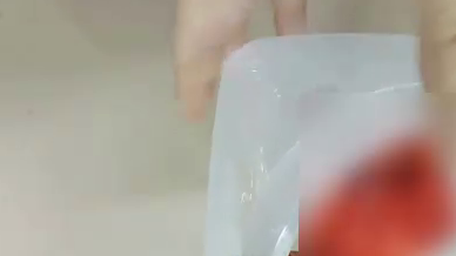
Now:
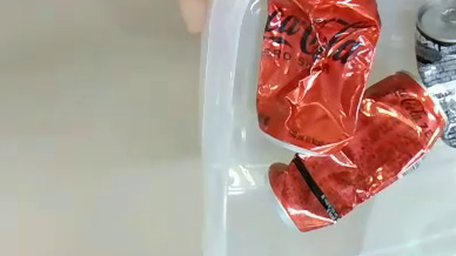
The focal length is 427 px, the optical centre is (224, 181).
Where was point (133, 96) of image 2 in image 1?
[118, 109]
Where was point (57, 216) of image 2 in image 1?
[37, 232]
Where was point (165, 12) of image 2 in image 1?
[155, 15]
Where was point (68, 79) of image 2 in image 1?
[45, 91]
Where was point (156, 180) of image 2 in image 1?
[144, 194]
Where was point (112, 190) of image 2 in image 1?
[95, 206]
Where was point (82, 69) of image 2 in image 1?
[61, 80]
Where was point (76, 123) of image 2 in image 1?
[56, 138]
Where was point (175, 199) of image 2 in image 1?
[164, 212]
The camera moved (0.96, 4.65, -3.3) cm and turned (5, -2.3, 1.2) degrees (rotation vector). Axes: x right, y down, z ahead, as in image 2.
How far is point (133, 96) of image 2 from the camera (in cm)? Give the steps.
Same point in image 1: (118, 109)
Lens distortion: small
Without the rotation = (118, 109) rotated by (-5, 2.3, -1.2) degrees = (136, 149)
Disparity in y = 149 - 96 = 53 px
Pixels from centre = 149 - 181 = -32 px
Depth = (focal length * move down - pixels from centre * move ahead) / disparity = (427 * 4.65 - (-32) * (-3.3)) / 53 = (1985.55 - 105.6) / 53 = 1879.95 / 53 = 35.5 cm
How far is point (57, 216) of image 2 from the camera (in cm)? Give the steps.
Same point in image 1: (37, 232)
Lens distortion: too large to triangulate
Depth ~ 39.0 cm
